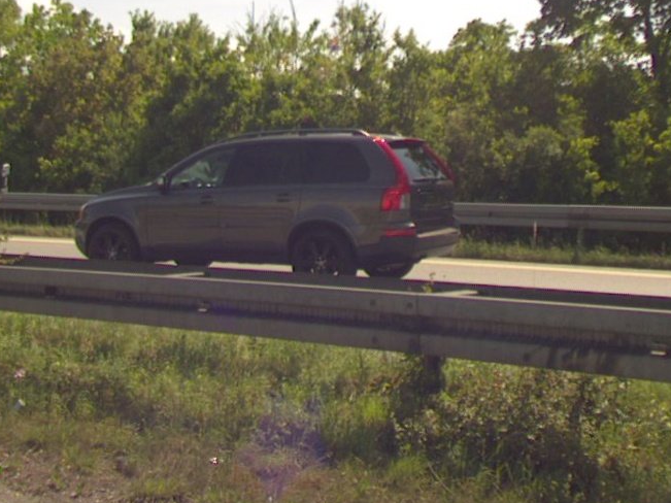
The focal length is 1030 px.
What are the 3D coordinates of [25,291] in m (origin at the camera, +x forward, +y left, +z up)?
(6.96, 2.12, -0.26)

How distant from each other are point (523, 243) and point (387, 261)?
1.40 meters

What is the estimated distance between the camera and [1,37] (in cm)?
3050

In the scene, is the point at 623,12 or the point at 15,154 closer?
the point at 15,154

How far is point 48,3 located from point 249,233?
24.2 meters

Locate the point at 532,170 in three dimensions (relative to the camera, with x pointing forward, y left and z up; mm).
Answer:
(11286, -2127, 874)

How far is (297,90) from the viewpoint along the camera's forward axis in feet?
70.1

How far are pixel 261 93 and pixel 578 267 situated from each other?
30.4ft

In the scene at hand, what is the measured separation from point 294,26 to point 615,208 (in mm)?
10675

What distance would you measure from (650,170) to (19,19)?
77.8 ft

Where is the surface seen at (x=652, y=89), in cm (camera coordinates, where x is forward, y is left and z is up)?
(1829, -556, 280)

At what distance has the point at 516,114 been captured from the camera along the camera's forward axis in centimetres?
1915

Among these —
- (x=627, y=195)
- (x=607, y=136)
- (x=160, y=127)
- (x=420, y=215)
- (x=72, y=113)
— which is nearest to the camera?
(x=420, y=215)

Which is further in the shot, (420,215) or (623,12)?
(623,12)

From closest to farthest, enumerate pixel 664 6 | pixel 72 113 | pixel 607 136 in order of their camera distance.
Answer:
pixel 607 136 < pixel 664 6 < pixel 72 113

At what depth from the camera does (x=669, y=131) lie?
54.0 ft

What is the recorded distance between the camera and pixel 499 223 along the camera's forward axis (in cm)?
1014

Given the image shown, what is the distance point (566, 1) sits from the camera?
22.8 meters

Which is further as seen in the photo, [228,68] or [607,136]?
[228,68]

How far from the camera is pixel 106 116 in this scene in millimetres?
25315

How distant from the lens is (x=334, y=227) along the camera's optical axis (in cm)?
1087

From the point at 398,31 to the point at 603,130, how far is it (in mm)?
4065

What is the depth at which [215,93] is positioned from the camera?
68.0 ft
